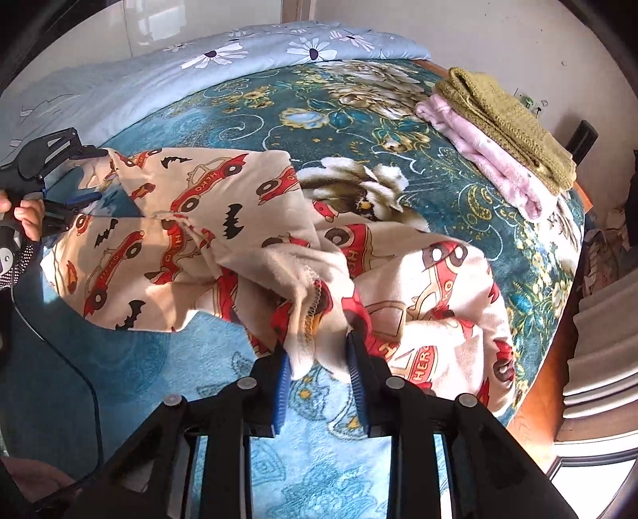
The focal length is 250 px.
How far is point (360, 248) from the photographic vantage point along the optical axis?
7.20 inches

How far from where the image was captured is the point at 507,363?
0.497 ft

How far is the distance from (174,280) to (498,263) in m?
0.337

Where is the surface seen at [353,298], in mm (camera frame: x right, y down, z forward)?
(18, 13, 131)

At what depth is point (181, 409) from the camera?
6.2 centimetres

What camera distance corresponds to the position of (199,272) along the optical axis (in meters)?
0.182

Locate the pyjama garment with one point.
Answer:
[223, 224]

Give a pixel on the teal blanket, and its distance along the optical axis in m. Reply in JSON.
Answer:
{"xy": [359, 104], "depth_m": 0.356}

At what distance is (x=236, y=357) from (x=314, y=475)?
111mm

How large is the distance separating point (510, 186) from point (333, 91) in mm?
357

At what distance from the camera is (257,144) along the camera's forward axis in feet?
0.940

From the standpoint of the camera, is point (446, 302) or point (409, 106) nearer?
point (446, 302)

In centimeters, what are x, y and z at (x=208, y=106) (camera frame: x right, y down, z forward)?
(-20.5, -31.1, 34.4)

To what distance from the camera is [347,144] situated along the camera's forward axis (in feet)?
0.960

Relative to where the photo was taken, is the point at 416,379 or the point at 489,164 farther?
the point at 489,164

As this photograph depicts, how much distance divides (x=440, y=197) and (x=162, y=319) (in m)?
0.320

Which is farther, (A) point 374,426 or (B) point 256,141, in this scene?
(B) point 256,141

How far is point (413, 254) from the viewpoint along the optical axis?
0.524 ft

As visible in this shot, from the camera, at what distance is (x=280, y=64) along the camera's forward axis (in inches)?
16.87
